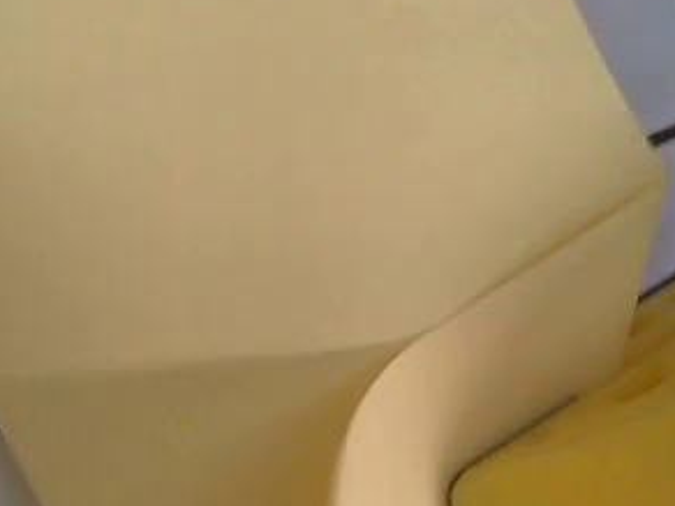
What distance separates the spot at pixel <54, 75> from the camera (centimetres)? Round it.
Somewhere near 13 cm.
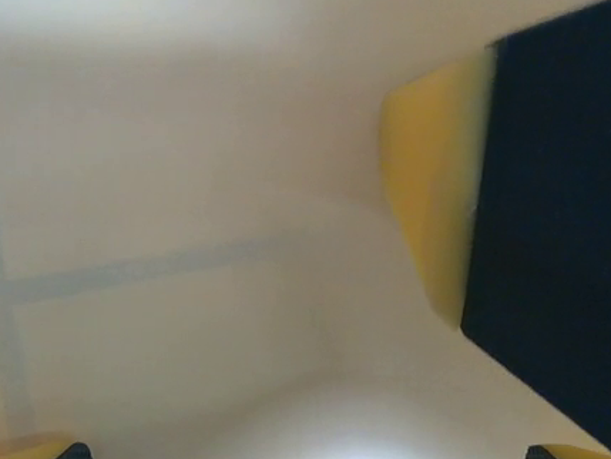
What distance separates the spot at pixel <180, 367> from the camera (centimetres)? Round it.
Somewhere near 10 cm.
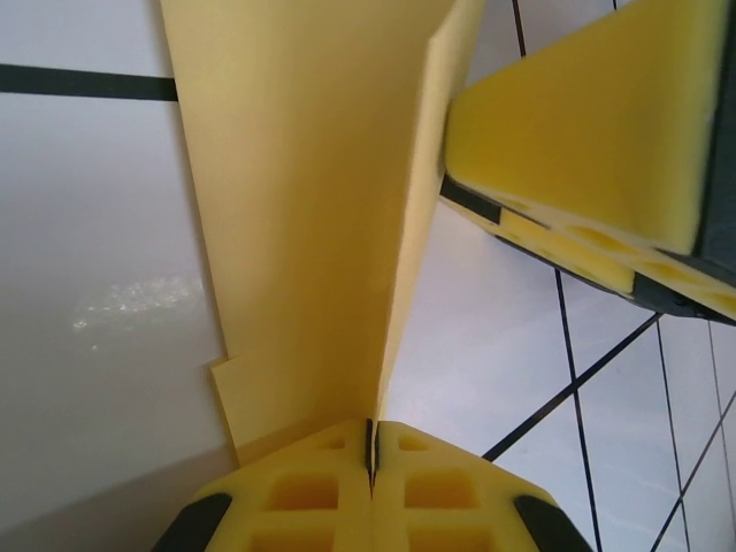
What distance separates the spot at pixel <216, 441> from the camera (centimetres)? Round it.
Somewhere near 8 cm.
